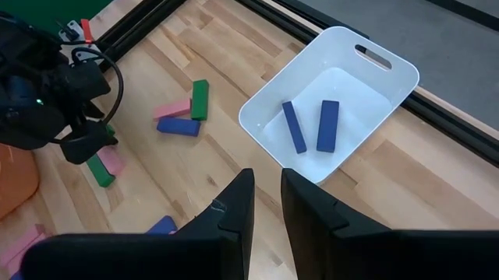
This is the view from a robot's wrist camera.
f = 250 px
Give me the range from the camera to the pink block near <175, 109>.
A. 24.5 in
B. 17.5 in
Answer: B
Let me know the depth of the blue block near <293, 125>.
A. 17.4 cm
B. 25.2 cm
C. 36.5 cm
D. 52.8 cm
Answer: C
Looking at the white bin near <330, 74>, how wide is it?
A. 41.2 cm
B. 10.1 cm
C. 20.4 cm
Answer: C
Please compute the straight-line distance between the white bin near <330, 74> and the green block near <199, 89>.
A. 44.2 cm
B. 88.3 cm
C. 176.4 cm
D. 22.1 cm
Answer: D
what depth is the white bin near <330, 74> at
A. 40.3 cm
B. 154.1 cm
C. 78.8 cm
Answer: A
